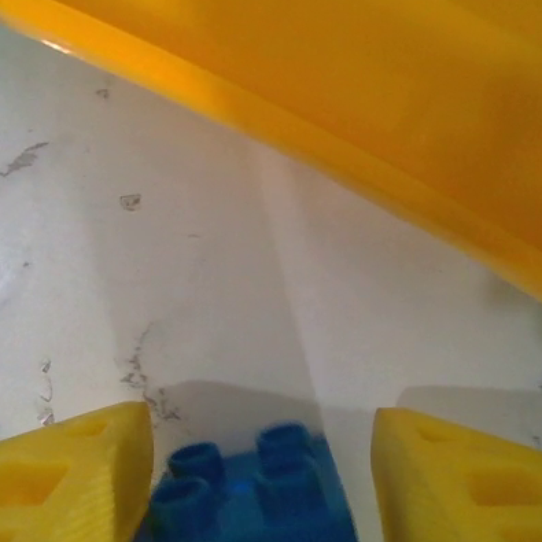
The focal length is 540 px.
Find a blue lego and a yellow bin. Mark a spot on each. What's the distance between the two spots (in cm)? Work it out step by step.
Blue lego: at (277, 496), depth ~ 7.5 cm
Yellow bin: at (482, 56), depth ~ 5.7 cm
Gap across the image ~ 6.0 cm
Depth gap = 7.5 - 5.7 = 1.8 cm
Distance = sqrt(gap across the image**2 + depth gap**2) = sqrt(6.0**2 + 1.8**2) = 6.3 cm
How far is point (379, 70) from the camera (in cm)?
6.2
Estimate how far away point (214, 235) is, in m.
0.104
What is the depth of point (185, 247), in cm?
10.4
